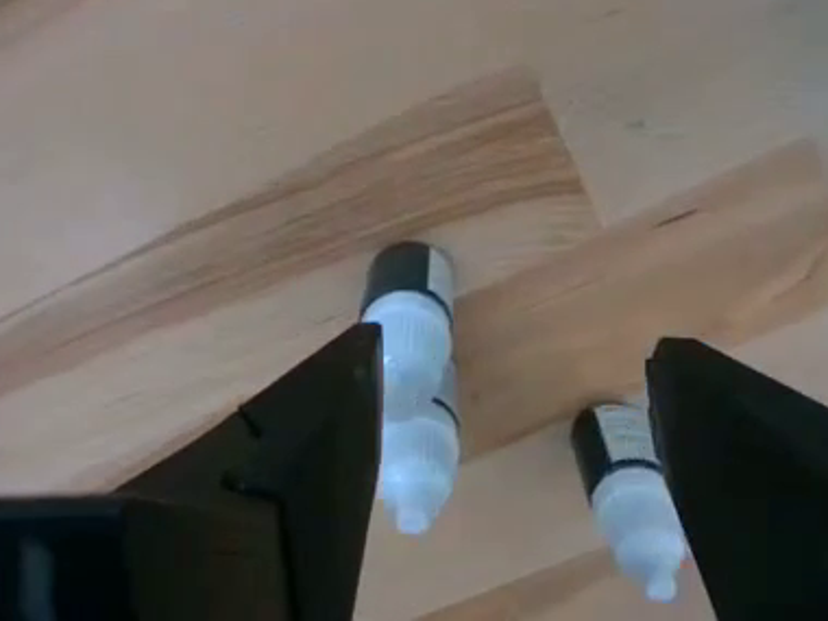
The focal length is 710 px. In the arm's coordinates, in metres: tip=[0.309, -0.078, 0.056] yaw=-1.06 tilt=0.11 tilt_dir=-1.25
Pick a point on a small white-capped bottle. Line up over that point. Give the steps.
Small white-capped bottle: at (406, 303)
Spot straight below the gripper: (480, 237)
Error right in the picture ≈ -0.018 m
Error up in the picture ≈ -0.001 m
Picture right, in the arm's axes = (cos(yaw), sin(yaw)) = (cos(-1.06), sin(-1.06)) = (0.489, -0.872)
Picture up, in the arm's axes = (-sin(yaw), cos(yaw)) = (0.872, 0.489)
Move = error right · picture right + error up · picture up = -0.018 · (0.489, -0.872) + (-0.001) · (0.872, 0.489) = (-0.010, 0.015) m
Target = tip + move = (0.309, -0.078) + (-0.010, 0.015) = (0.299, -0.063) m
Length of the move = √((-0.010)² + 0.015²) = 0.018 m
Lined up to begin with (within 0.02 m)? 0.018 < 0.02, so yes
